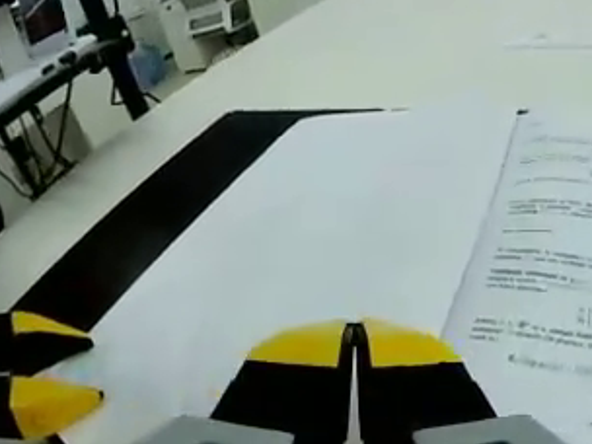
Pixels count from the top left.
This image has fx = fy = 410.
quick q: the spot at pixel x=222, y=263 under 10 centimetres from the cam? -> No.
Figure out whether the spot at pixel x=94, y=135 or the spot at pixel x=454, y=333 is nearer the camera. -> The spot at pixel x=454, y=333.
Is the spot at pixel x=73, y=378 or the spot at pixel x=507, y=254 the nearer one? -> The spot at pixel x=507, y=254.
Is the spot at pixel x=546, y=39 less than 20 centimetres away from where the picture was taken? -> No.
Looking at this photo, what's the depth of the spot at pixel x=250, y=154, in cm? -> About 33.1 centimetres.
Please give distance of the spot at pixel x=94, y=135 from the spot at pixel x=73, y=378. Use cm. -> About 183.1 centimetres.
